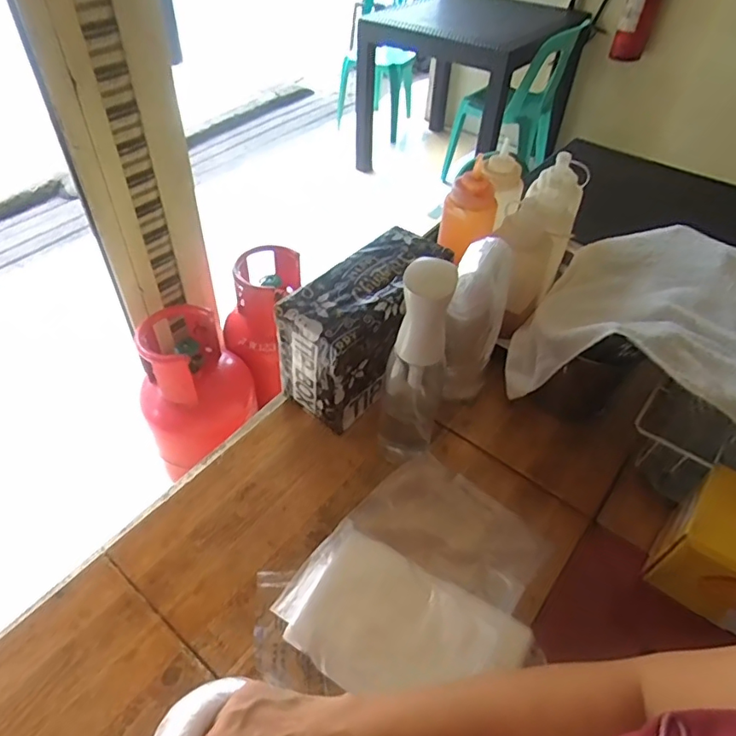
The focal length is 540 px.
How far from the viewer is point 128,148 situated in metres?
1.20

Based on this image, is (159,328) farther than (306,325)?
Yes

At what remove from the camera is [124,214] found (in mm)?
1216

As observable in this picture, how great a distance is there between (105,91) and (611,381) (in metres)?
1.15

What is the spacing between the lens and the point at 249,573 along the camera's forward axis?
1.929 ft

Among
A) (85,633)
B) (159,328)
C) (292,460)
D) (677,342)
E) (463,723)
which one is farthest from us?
(159,328)

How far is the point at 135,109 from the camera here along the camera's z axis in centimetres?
115.8

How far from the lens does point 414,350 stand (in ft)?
1.82

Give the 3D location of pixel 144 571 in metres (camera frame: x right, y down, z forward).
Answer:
(-0.245, 0.223, 0.573)

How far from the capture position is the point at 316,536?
0.62 m

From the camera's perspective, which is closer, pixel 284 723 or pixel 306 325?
pixel 284 723

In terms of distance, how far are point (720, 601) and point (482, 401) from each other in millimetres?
333

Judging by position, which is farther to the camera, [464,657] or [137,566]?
[137,566]

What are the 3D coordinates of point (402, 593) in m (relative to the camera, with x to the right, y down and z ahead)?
(0.034, 0.232, 0.560)

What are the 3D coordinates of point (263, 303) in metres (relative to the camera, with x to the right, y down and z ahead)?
(-0.289, -0.179, 1.460)

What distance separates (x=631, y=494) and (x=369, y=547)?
13.19 inches

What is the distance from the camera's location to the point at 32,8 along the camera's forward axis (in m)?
0.89

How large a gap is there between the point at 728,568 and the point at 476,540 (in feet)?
0.77

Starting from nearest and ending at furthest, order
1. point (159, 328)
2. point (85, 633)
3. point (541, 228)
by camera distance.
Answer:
point (85, 633), point (541, 228), point (159, 328)

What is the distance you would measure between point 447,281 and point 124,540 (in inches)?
17.90

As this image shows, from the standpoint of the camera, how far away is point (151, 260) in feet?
4.48

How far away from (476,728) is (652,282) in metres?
0.60

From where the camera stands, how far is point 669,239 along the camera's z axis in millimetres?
783
